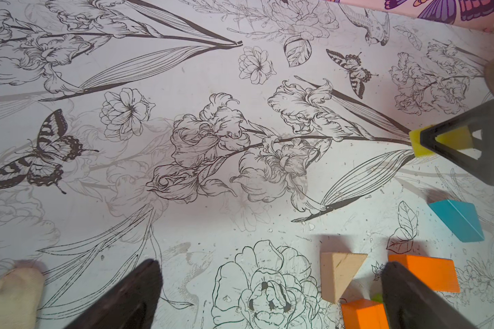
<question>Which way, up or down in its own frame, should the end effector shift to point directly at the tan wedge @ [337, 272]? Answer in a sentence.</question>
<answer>It's down in the gripper's frame.</answer>
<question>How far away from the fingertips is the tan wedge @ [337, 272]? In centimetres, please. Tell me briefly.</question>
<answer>My estimate: 15.4 centimeters.</answer>
